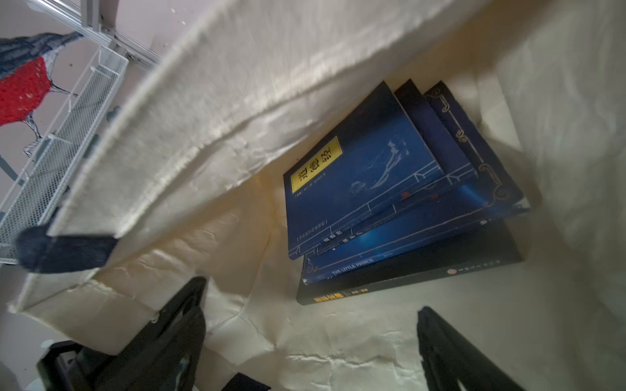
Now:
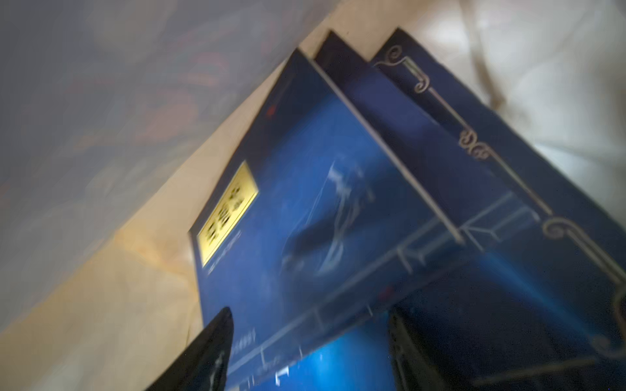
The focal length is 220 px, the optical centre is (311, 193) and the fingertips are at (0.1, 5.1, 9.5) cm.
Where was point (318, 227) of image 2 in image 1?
[377, 167]
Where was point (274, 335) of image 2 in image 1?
[340, 219]
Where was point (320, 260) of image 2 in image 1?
[375, 181]
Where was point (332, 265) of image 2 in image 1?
[381, 183]
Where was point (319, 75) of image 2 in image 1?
[393, 97]
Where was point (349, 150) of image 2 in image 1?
[401, 133]
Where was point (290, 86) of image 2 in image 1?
[375, 101]
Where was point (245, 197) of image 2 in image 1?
[333, 155]
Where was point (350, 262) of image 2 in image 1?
[391, 181]
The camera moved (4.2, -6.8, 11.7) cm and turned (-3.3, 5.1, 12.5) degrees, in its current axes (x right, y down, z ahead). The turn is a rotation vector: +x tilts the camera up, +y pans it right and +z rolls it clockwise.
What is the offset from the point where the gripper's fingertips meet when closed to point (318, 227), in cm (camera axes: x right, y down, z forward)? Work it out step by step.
Match in image 1: (377, 167)
Lens distortion: small
Corrected for the turn = (377, 167) rotated by (3.3, -5.1, -12.5) degrees = (348, 143)
Shift in y = 143 - 227 = -84 px
Pixels from centre = 143 - 193 = -50 px
Depth = (focal length * move down - pixels from centre * move ahead) / shift = (220 * (-6.8) - (-50) * 11.7) / (-84) = (-1496 - (-585)) / (-84) = -911 / (-84) = 10.8 cm
Right of the camera = (x - centre x) * depth / focal length = (318 - 311) * 10.8 / 220 = 0.3 cm
Down from the camera = (y - centre y) * depth / focal length = (227 - 193) * 10.8 / 220 = 1.7 cm
From the fingertips = (right, down, depth) - fingertips = (0.3, 1.7, 10.8) - (0.1, 5.1, 9.5) = (0.2, -3.4, 1.3) cm
Would closing now pinch that exact spot? no
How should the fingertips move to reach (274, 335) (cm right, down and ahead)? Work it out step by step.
Match in image 1: (340, 219)
Lens distortion: small
Corrected for the turn = (340, 219) rotated by (3.3, -5.1, -12.5) degrees = (324, 201)
Shift in y = 201 - 335 = -134 px
Pixels from centre = 201 - 193 = 8 px
Depth = (focal length * move down - pixels from centre * move ahead) / shift = (220 * (-6.8) - 8 * 11.7) / (-134) = (-1496 - 93.6) / (-134) = -1589.6 / (-134) = 11.9 cm
Right of the camera: about -2.0 cm
Down from the camera: about 7.2 cm
From the fingertips = (right, down, depth) - fingertips = (-2.0, 7.2, 11.9) - (0.1, 5.1, 9.5) = (-2.1, 2.1, 2.4) cm
Would closing now pinch that exact spot? no
